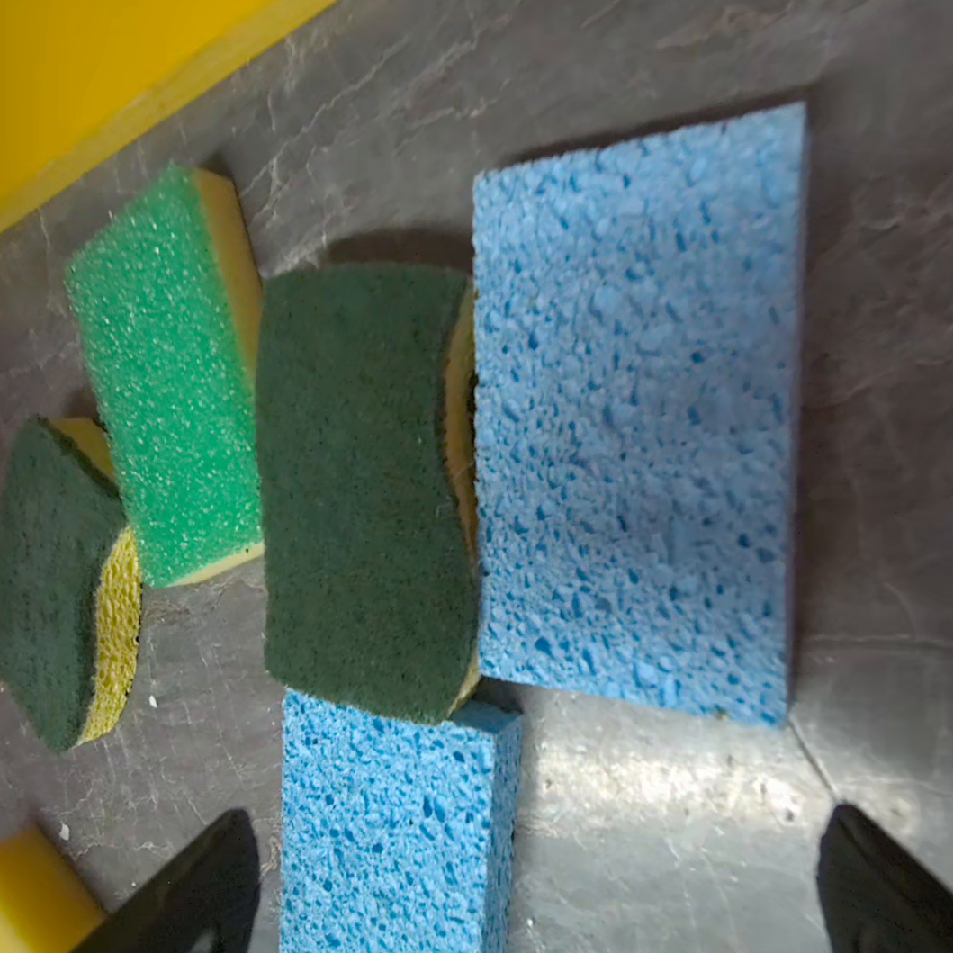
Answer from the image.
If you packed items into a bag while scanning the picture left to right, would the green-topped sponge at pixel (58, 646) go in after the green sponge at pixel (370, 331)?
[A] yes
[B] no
B
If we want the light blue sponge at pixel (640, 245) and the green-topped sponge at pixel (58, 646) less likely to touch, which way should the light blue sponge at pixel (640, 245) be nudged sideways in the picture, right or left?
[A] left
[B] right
B
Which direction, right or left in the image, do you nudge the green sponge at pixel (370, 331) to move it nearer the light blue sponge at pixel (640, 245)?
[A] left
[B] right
B
